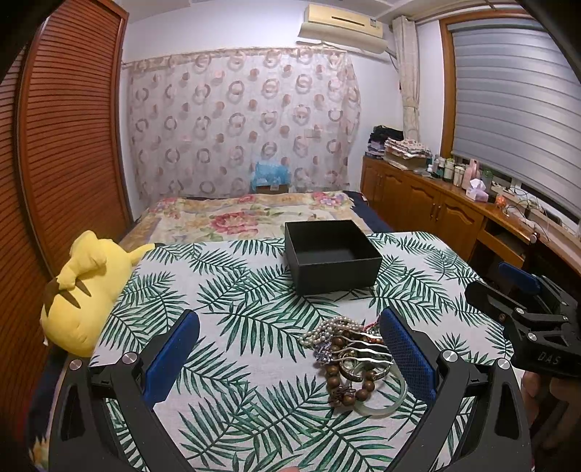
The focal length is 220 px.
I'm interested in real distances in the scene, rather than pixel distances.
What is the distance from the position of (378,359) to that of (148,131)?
2.36 meters

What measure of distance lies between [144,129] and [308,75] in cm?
164.7

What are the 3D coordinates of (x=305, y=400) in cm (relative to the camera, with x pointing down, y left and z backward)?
(15.5, -1.5, -18.7)

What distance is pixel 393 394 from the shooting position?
18.5 cm

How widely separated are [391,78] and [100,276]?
110.37 inches

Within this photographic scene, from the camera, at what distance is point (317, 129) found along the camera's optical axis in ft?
6.38

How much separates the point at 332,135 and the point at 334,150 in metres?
0.16

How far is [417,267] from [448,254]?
12.3 centimetres

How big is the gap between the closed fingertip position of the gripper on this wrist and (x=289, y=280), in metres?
0.22

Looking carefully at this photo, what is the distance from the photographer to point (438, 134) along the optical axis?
1.50 m

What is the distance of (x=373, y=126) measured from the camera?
6.535 feet

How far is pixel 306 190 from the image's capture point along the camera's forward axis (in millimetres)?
2212

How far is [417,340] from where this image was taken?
7.6 centimetres

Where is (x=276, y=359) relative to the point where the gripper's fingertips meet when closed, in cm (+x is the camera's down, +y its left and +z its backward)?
(9.2, 1.6, -9.8)

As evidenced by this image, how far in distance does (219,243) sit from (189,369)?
273mm

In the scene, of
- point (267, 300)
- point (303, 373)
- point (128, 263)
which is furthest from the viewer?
point (128, 263)

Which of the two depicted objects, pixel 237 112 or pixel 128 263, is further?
pixel 237 112

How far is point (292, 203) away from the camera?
1.42 meters

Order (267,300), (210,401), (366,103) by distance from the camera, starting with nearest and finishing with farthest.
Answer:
(210,401) < (267,300) < (366,103)

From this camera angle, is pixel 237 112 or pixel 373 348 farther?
pixel 237 112

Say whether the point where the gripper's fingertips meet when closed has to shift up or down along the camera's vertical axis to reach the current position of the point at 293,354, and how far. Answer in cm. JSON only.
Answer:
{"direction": "down", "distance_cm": 8.8}

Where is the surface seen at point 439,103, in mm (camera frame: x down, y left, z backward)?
(-1300, -1348, -1361)

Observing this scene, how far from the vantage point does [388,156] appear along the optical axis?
1.77 m

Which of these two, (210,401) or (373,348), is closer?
(210,401)

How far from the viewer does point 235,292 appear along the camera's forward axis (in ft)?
1.05

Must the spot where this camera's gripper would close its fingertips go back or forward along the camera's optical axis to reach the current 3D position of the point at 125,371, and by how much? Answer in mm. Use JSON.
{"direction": "back", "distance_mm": 79}

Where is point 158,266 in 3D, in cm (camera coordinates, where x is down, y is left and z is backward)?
(3.5, 24.4, -36.2)
